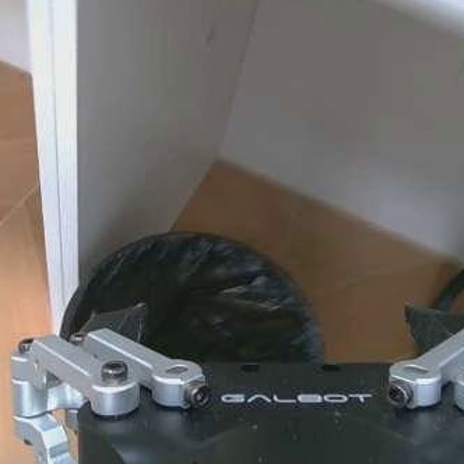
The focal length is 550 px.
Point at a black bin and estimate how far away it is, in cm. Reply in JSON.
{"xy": [196, 301], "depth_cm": 66.0}
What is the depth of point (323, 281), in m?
0.984
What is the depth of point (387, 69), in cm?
86.3
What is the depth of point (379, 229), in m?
1.090
